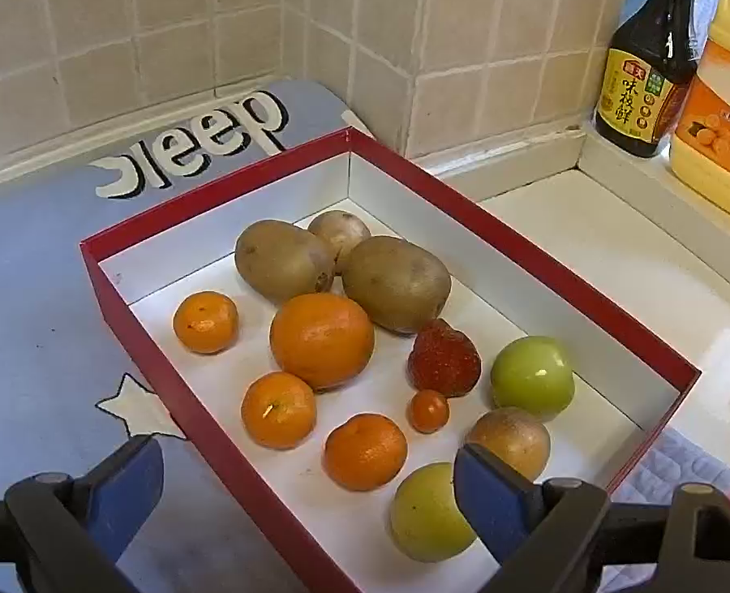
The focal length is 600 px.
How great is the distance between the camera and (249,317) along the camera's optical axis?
386 mm

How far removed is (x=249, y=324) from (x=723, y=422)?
1.147 feet

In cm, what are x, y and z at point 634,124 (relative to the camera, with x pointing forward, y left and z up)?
(53.9, -26.9, 16.8)

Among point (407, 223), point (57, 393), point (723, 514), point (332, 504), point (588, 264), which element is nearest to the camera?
point (723, 514)

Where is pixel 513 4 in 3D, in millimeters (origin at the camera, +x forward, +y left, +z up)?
(428, -120, 229)

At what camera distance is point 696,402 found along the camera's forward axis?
0.398 meters

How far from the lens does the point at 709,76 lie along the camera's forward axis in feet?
1.506

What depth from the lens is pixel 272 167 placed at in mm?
408

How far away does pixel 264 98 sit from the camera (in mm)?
508

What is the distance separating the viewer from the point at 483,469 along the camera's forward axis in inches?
4.56

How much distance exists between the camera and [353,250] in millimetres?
381

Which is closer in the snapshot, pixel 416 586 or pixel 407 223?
pixel 416 586

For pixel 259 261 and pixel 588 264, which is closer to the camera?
pixel 259 261

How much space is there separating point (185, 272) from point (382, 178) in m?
0.157

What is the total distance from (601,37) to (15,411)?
0.583 metres

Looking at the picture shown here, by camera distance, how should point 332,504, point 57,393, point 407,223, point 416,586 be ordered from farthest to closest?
point 407,223 > point 57,393 > point 332,504 > point 416,586

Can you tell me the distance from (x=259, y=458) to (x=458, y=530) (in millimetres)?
117

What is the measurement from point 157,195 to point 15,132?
14.5 centimetres

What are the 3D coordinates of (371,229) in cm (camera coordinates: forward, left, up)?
(45.6, -0.5, 5.1)

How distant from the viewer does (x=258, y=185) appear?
1.336 ft

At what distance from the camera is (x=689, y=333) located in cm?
45.0

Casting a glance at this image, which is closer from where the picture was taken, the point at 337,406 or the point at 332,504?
the point at 332,504

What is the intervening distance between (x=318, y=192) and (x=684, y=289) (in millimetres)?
332
